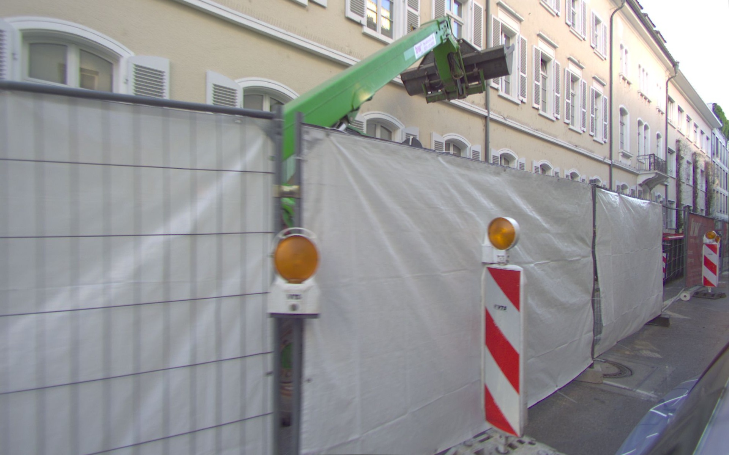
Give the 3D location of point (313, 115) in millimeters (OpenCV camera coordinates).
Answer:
(-214, -476, 1730)

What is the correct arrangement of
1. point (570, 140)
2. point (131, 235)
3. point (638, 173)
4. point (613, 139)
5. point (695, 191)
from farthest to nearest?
point (695, 191) → point (638, 173) → point (613, 139) → point (570, 140) → point (131, 235)

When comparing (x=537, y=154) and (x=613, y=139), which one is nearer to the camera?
(x=537, y=154)

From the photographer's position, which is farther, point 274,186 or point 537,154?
point 537,154

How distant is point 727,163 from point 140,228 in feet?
222

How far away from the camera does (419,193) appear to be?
6.89ft

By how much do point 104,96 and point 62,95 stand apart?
0.43ft

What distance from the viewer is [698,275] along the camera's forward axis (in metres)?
9.94

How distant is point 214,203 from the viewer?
1.58 m

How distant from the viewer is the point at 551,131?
14.4 meters

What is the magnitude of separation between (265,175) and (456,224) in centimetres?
129

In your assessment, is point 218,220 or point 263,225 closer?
point 218,220

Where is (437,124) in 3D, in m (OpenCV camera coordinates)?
(0.45, -0.56, 2.21)

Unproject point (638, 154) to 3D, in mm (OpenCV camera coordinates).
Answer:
(16259, -3859, 21947)

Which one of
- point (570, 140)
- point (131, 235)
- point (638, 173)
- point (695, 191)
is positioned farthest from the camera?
point (695, 191)

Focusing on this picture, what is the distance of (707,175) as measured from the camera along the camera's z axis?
3955cm

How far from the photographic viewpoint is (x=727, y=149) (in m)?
48.4

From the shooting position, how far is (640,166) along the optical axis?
2194 centimetres

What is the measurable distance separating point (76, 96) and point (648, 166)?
27.4 m

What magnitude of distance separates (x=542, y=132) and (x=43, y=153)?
49.0 feet

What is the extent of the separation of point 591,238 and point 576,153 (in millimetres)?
14425

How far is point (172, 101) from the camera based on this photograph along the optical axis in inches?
57.8

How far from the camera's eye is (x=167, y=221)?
5.19 feet
